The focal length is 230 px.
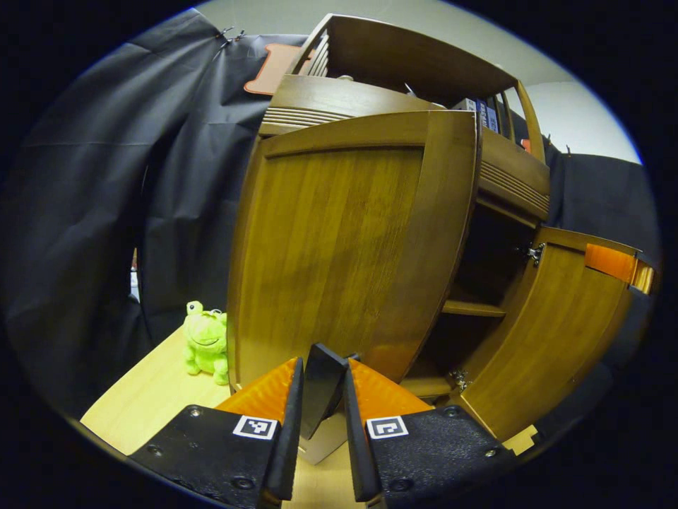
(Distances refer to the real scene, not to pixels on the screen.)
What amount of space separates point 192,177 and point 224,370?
582 millimetres

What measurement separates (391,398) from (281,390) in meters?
0.055

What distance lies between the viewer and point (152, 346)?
549 mm

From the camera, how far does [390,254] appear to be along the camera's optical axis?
0.467 feet

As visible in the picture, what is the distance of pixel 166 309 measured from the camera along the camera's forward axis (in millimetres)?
566

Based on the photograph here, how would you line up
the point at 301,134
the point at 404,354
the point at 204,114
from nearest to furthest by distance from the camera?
the point at 404,354 < the point at 301,134 < the point at 204,114

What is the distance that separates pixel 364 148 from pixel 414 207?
0.070 meters

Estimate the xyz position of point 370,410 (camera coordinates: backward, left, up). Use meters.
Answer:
(-0.078, -0.016, -0.079)

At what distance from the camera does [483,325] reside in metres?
0.426

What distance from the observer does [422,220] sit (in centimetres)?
12.3

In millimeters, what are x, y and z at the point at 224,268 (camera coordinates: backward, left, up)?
(-634, 354, -50)

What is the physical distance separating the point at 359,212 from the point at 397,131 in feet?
0.239

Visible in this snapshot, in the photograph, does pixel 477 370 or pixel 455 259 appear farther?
pixel 477 370

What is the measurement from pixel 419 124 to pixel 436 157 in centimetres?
3.0

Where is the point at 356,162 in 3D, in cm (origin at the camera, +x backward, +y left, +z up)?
(-16.1, -1.4, 8.0)

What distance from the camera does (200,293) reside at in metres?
0.634

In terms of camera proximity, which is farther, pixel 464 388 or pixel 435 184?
pixel 464 388

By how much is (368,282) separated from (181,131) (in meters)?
0.684

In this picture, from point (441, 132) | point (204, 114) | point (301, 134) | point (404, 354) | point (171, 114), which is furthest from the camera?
point (204, 114)

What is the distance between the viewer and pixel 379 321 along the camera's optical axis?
0.145 meters

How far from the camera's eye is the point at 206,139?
494 mm

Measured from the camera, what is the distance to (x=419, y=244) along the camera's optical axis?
12.5cm

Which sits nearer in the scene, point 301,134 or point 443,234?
point 443,234
